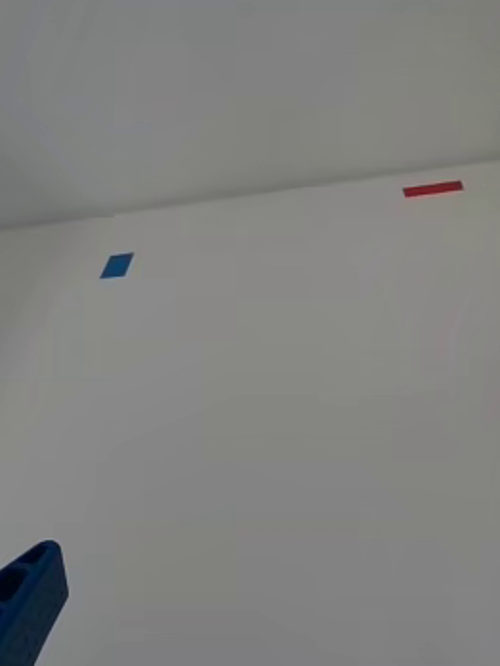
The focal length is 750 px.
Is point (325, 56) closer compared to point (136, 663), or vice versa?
point (136, 663)

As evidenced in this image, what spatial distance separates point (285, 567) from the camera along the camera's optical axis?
29.3 cm

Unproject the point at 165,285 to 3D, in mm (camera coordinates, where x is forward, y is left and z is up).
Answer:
(534, 58, 33)

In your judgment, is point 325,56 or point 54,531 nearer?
point 54,531

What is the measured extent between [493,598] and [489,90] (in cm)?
43.5

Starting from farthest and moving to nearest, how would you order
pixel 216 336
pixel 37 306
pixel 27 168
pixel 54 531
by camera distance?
pixel 27 168
pixel 37 306
pixel 216 336
pixel 54 531

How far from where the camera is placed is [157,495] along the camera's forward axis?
0.350 meters

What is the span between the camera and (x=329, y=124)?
1.973ft

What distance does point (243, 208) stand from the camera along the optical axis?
2.030ft

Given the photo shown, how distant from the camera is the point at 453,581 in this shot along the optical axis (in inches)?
10.58

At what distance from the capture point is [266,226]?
0.584 m

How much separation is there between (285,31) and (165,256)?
7.54 inches

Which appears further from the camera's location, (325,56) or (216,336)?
(325,56)

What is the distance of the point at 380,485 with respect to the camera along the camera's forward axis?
12.67 inches

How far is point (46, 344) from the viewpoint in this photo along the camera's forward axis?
0.497 metres

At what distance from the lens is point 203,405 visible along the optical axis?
404 millimetres

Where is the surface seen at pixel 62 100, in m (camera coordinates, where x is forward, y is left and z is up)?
(0.614, 0.148, 0.185)

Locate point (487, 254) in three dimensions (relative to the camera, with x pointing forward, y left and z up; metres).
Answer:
(0.477, -0.155, 0.051)

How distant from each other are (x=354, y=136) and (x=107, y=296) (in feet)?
0.776

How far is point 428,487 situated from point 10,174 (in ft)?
1.588

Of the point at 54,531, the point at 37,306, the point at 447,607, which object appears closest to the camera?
the point at 447,607

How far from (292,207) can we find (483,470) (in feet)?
1.100

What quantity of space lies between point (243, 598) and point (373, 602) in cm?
5.0
